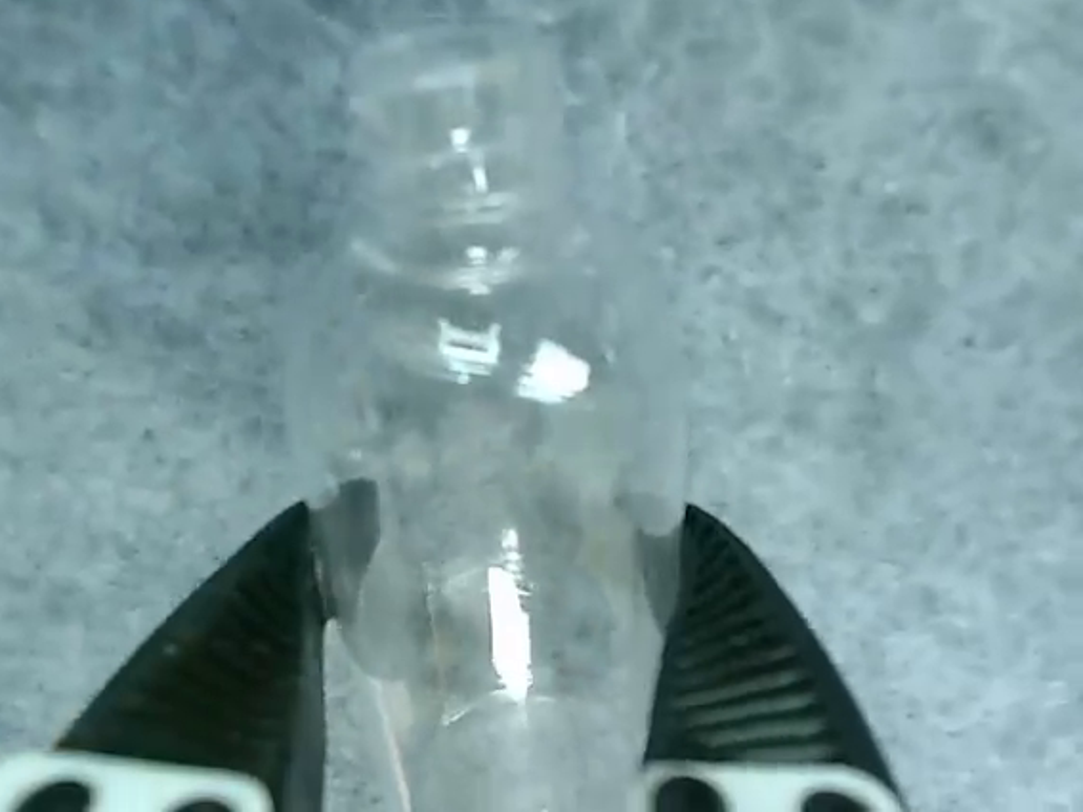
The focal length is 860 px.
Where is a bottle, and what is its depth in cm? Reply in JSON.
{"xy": [491, 400], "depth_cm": 11.3}
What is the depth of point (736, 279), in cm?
11.3
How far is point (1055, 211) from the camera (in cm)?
10.7
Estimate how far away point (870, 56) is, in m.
0.101
